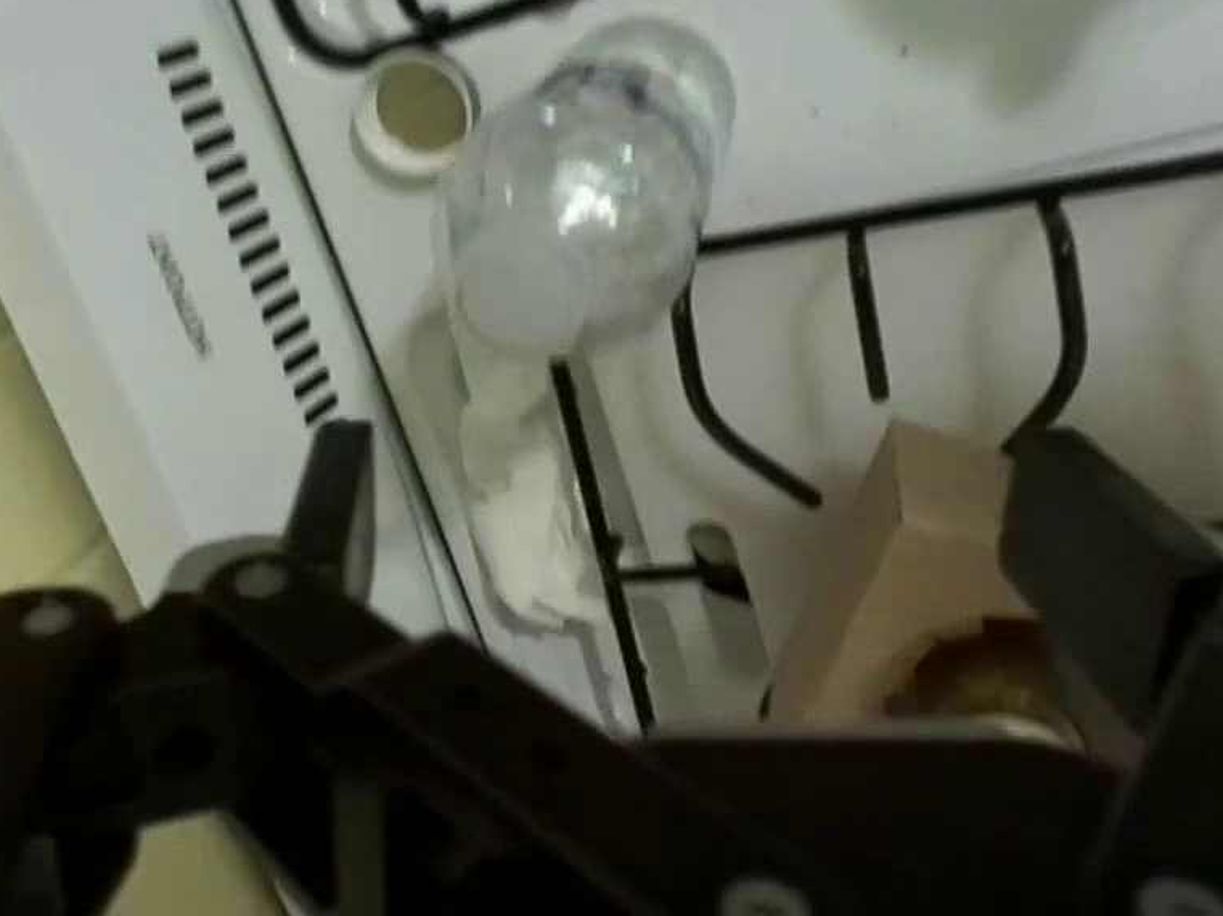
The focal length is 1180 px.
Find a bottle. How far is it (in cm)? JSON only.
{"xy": [579, 174], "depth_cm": 26.3}
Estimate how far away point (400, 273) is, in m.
0.458
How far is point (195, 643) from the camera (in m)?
0.113
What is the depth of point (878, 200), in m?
0.400
